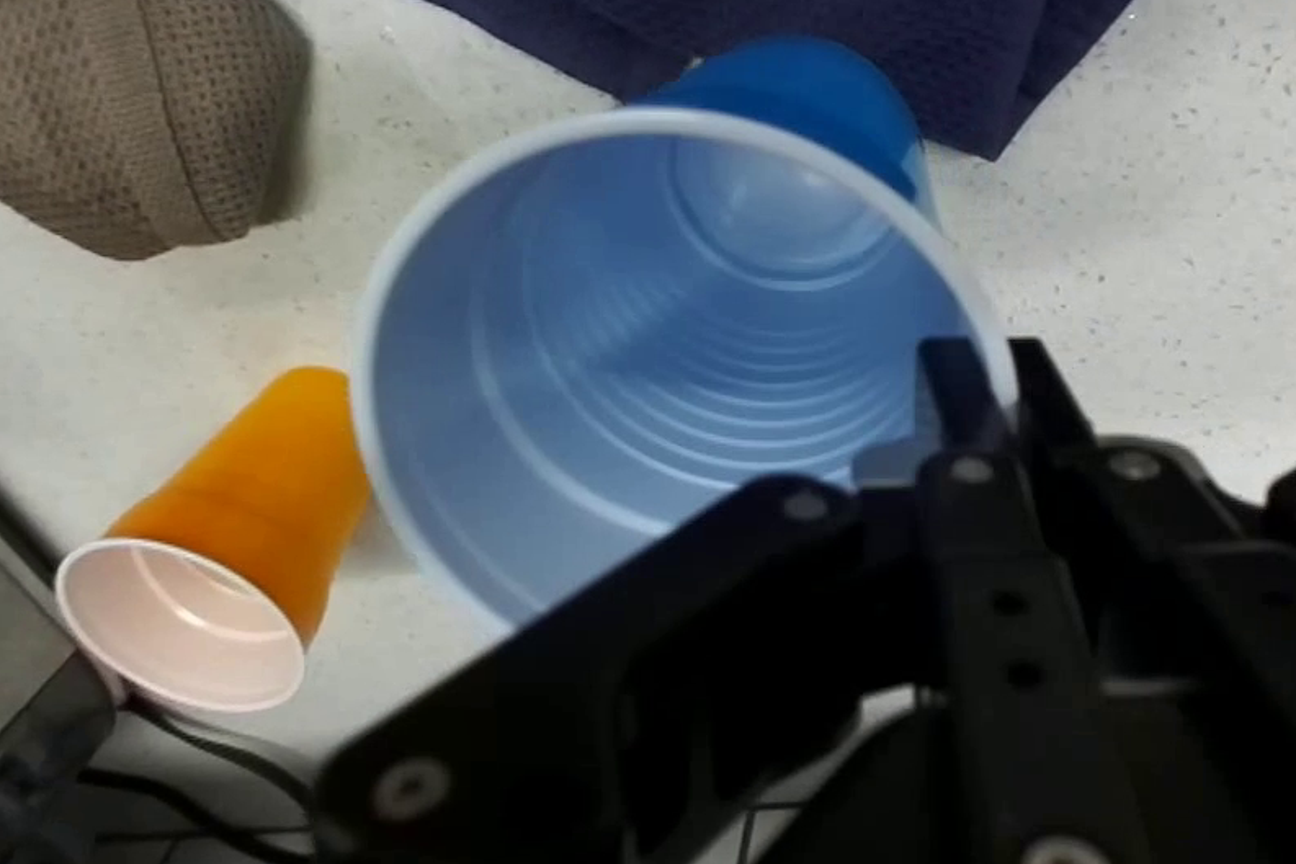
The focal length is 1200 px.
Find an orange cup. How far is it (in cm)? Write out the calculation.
Location: (281, 510)
Opposite edges: (179, 471), (315, 630)
Size in the image = √((315 − 179)² + (630 − 471)²) = 209 px
Real size ≈ 7.8 cm
Depth = focal length × real size / size in the image = 1200 × 7.8 / 209 = 44.8 cm
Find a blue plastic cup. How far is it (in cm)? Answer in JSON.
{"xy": [667, 285], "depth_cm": 24.3}
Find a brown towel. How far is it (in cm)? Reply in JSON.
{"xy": [58, 40], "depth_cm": 38.3}
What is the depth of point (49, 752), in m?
0.612
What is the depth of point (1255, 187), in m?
0.396
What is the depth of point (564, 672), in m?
0.098
